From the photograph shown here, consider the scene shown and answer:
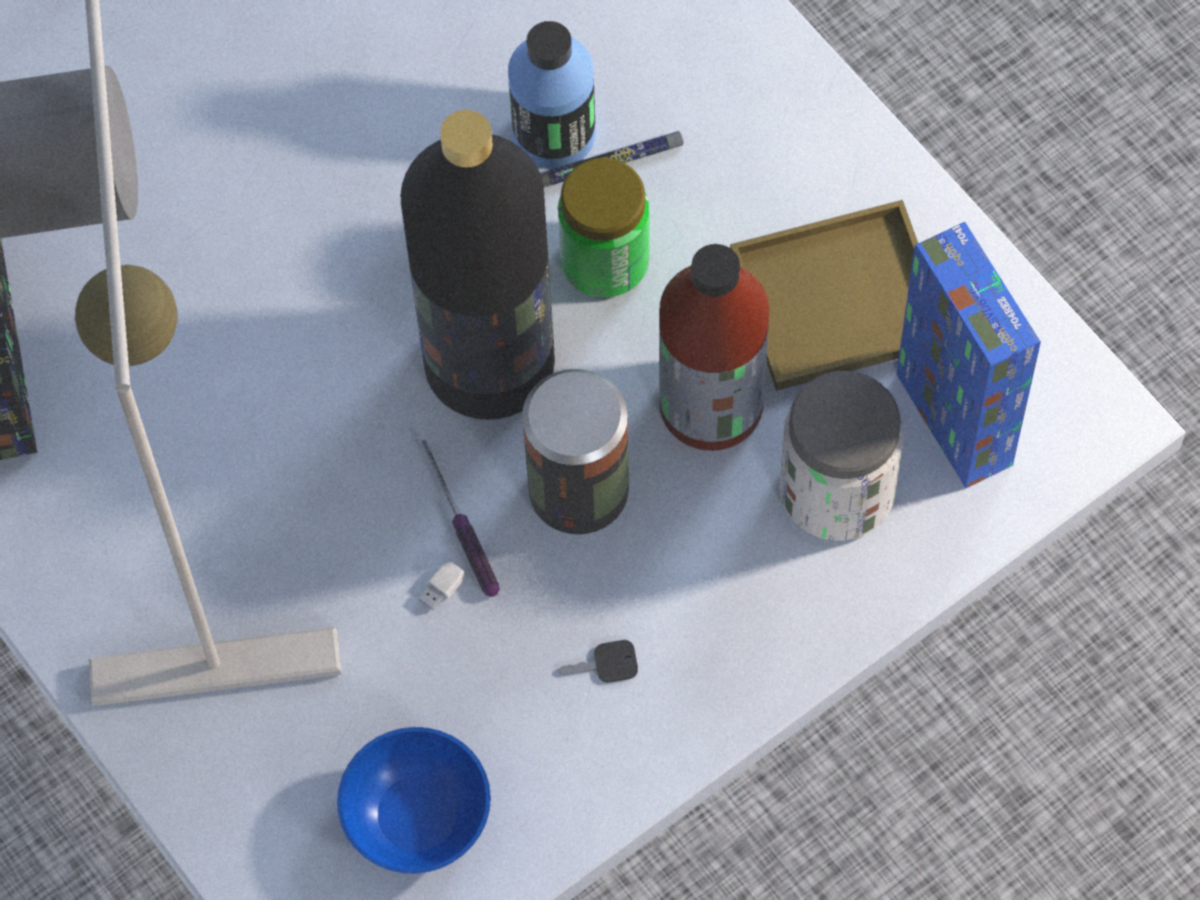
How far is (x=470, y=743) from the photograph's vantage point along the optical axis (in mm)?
2238

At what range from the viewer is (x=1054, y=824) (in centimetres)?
314.1

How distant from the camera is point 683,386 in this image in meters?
2.241

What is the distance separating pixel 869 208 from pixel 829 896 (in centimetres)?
92.9

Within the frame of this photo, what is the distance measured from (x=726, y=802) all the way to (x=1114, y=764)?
13.85 inches

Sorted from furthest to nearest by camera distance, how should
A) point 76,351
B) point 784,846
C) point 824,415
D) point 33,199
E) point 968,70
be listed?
1. point 968,70
2. point 784,846
3. point 76,351
4. point 824,415
5. point 33,199

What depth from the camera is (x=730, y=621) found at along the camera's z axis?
226.9 centimetres

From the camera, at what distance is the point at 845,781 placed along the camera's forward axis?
316.0 cm

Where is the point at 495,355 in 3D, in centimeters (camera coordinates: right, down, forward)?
(-6.7, -6.0, 224.2)

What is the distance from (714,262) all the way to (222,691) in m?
0.426

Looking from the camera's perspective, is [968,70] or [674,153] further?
[968,70]

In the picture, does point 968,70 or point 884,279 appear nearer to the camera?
point 884,279

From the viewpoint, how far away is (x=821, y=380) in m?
2.214

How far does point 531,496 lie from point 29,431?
1.089ft

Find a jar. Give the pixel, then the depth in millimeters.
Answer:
(841, 455), 2193 millimeters

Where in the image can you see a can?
(576, 451)

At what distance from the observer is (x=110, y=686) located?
2244 millimetres

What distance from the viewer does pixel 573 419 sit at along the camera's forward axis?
2.195 m

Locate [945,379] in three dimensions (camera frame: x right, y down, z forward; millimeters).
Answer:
(220, -45, 2235)
